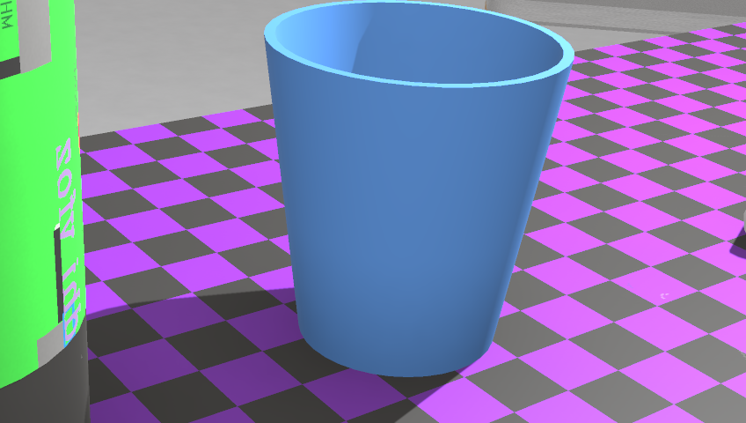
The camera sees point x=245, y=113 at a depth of 537 millimeters.
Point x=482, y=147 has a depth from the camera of 303 millimeters.
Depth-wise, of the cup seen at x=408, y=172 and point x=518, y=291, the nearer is the cup seen at x=408, y=172.
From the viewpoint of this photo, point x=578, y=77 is 621 millimeters away.
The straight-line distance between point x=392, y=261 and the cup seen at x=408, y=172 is 28 millimeters.
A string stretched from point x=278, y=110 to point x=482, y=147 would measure 59 millimeters.
